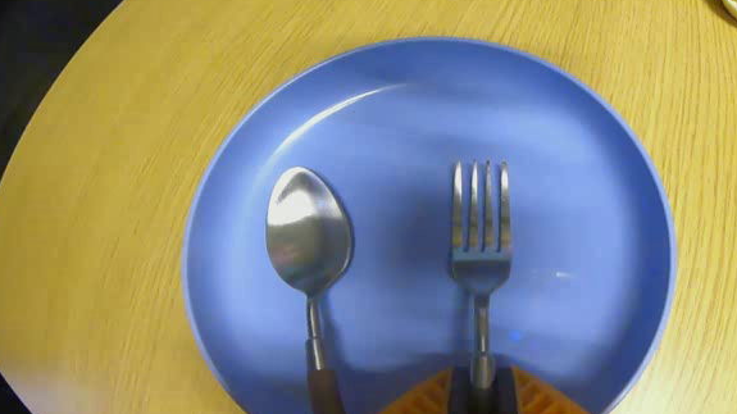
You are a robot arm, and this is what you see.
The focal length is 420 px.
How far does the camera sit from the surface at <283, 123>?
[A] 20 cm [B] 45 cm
A

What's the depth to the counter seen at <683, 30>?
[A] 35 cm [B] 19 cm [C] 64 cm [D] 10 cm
B

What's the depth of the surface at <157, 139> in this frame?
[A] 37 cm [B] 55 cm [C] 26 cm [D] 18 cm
C

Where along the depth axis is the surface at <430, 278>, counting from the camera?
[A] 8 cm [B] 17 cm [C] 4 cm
B

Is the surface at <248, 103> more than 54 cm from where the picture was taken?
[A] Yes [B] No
B

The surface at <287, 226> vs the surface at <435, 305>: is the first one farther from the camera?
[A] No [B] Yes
B

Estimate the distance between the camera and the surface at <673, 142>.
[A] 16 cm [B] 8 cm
A

